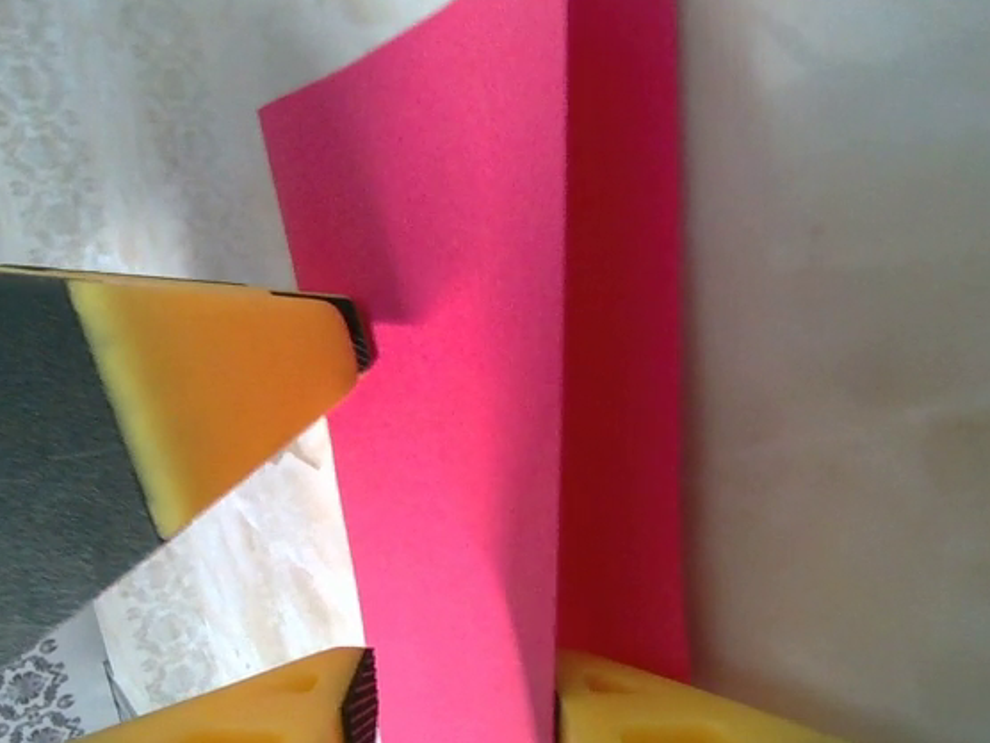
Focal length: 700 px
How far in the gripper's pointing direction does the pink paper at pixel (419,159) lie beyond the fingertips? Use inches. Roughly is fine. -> Approx. 2 in.
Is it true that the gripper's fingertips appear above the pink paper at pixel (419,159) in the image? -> No.
